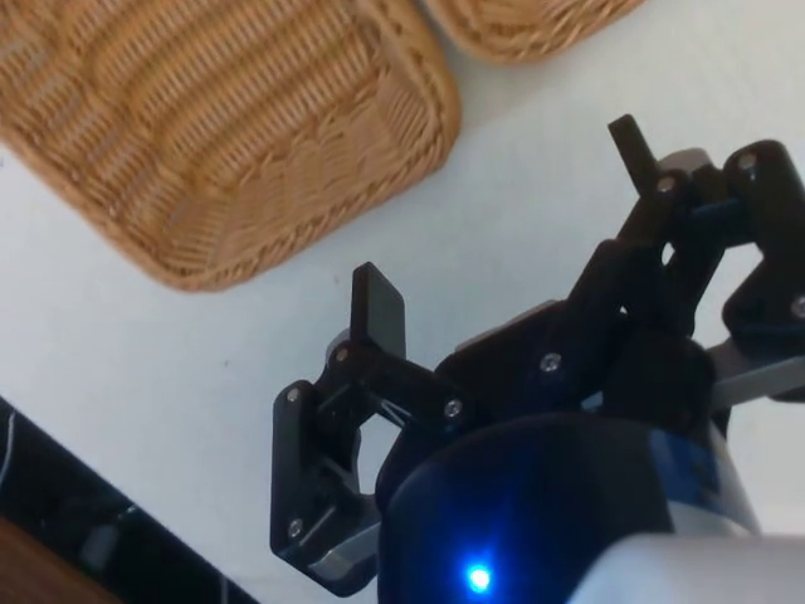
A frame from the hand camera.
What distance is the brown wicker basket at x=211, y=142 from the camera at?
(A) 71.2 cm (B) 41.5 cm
(B) 41.5 cm
